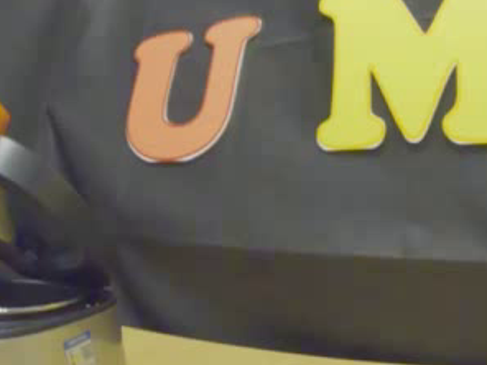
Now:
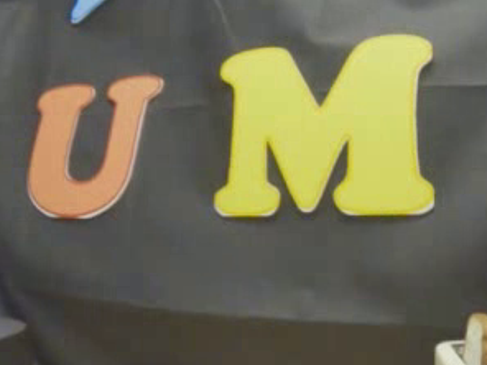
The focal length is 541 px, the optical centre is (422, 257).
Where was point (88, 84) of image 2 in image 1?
[184, 30]
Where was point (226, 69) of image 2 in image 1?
[324, 3]
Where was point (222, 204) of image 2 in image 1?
[325, 138]
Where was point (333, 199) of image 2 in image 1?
[442, 128]
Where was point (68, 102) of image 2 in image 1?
[165, 49]
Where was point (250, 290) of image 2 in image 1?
[356, 228]
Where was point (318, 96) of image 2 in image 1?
[422, 22]
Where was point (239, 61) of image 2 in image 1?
out of view
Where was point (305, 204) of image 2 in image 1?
[412, 134]
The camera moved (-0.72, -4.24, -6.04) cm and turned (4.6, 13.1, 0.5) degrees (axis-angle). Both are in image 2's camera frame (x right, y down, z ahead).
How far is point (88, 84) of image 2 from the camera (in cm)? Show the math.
Same point in image 1: (184, 30)
Lens distortion: too large to triangulate
Estimated depth: about 85.0 cm
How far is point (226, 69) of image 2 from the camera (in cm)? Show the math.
Same point in image 1: (324, 3)
Lens distortion: too large to triangulate
Estimated depth: about 81.2 cm
